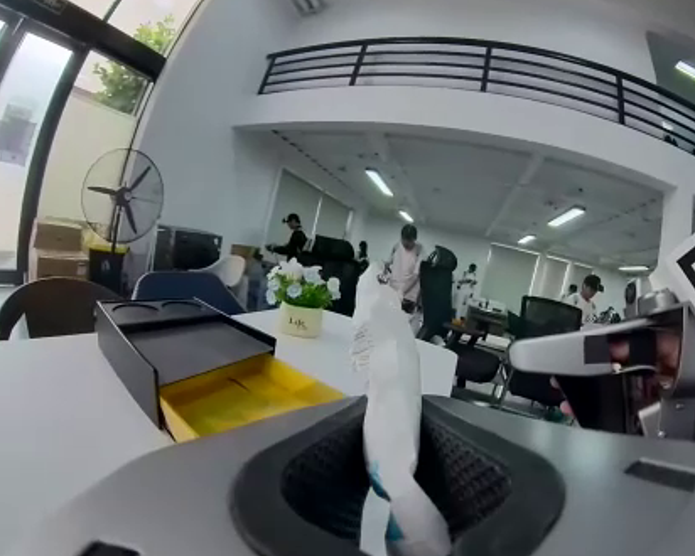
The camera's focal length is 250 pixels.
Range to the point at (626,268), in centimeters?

390.2

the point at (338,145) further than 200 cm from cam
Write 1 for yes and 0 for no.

1

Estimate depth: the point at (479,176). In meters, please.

3.293

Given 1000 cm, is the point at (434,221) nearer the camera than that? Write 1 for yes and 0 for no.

1

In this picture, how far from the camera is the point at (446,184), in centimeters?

404.2

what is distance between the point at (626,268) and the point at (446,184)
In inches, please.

202.0

